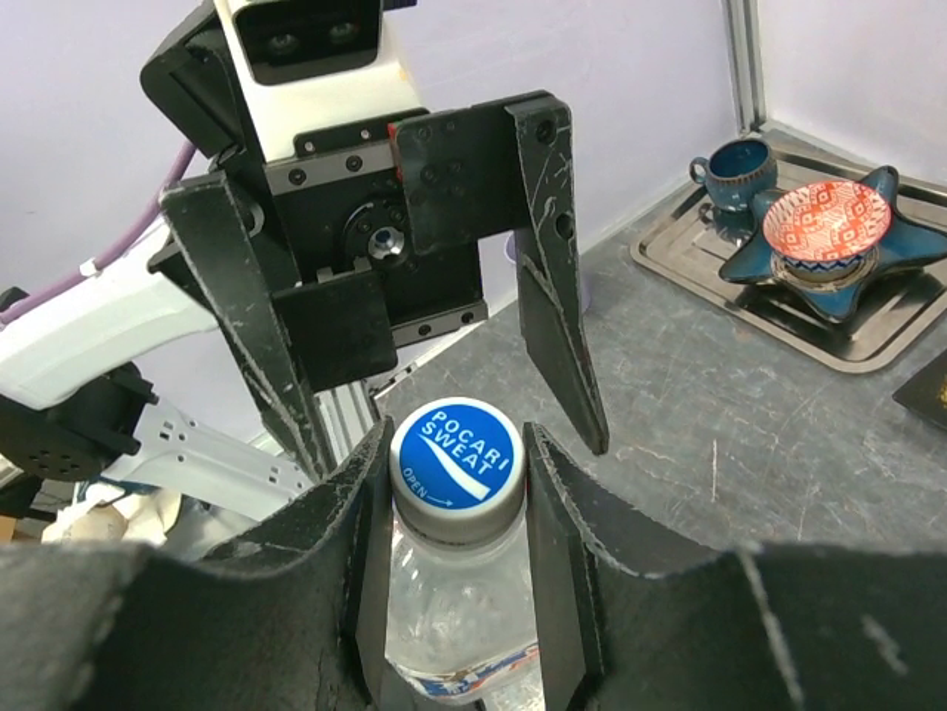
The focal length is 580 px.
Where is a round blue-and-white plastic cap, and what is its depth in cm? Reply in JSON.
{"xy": [459, 480], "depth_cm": 12.0}
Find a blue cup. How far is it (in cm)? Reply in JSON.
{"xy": [737, 171], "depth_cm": 75.2}
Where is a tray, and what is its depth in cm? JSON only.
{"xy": [691, 240], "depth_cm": 76.7}
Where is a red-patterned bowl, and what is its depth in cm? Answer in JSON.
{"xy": [823, 225], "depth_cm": 65.2}
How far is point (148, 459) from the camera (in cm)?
46.2
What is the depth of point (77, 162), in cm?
60.0
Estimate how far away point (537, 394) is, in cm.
73.0
